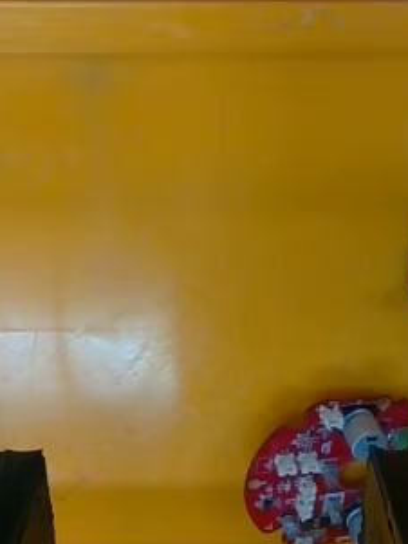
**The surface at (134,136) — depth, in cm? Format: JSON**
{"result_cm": 27.3}

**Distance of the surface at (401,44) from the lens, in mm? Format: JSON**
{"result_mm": 193}

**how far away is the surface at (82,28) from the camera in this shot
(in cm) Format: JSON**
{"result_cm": 18.7}

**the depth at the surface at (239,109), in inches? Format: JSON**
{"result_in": 10.5}

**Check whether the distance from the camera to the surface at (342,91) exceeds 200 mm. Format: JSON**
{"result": true}

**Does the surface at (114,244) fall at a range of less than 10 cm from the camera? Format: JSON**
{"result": false}

